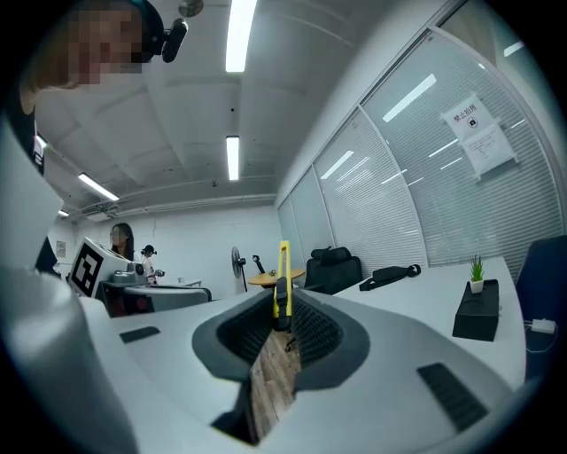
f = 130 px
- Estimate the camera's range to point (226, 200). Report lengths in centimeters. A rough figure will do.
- 325 centimeters
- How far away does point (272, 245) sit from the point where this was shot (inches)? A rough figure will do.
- 144 inches
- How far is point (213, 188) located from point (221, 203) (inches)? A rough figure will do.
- 27 inches
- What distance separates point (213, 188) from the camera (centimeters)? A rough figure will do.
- 355 centimeters
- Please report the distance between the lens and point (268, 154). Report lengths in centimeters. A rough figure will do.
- 317 centimeters
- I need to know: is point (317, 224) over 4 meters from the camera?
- no
